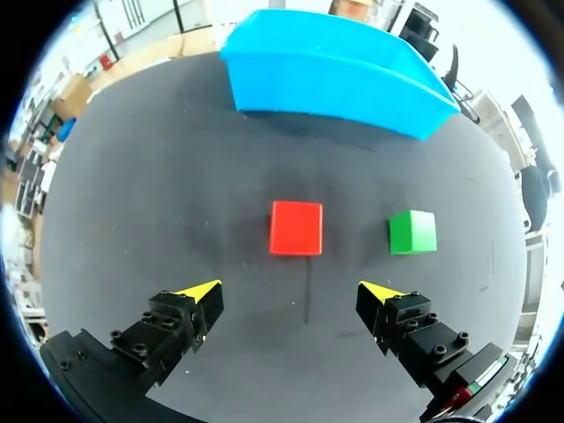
Camera-to-green cube at [413, 231] range, in inches? Digits only.
4.4
Work out how far the red cube at [297, 227] is from the camera's viewpoint. In inches, please. Digits only.
4.1
How much distance separates the camera from the blue plastic box at [335, 74], in inches? Digits only.
4.4
How far is the red cube at [297, 227] from the spot at pixel [397, 239], in inches? Digits only.
3.3
How far off is the spot at pixel [245, 65] from whoever took this picture, in inches? Digits only.
4.1
Hey, which is nearer the camera, the spot at pixel [392, 87] or the spot at pixel [152, 149]?
spot at pixel [392, 87]
Tell me the distance from the viewpoint to the spot at pixel [371, 72]. In inches, please. Digits only.
4.0
